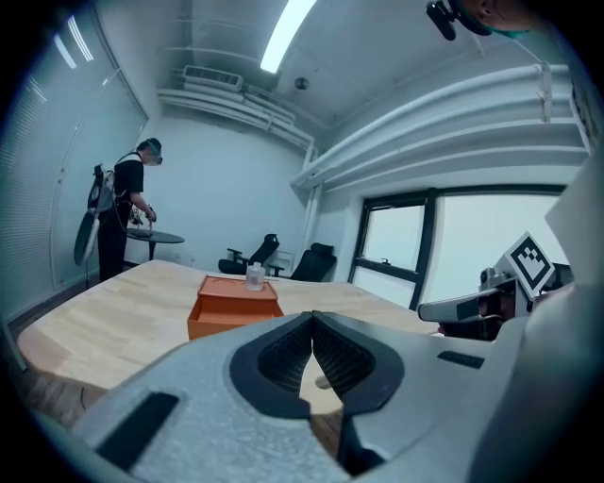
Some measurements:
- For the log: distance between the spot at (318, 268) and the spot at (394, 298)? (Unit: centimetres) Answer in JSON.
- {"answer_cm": 95.0}
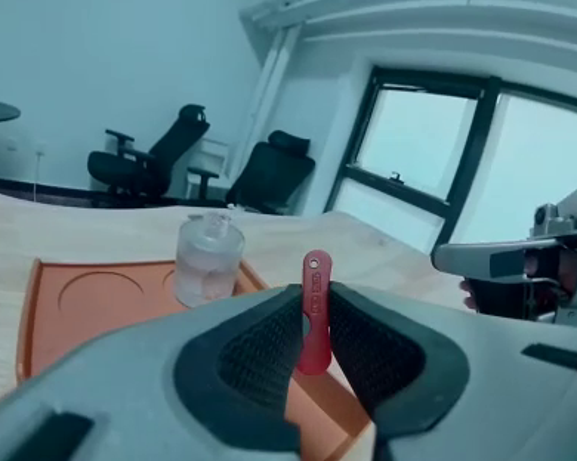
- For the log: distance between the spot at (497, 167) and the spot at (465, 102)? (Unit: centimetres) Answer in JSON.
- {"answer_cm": 47.6}
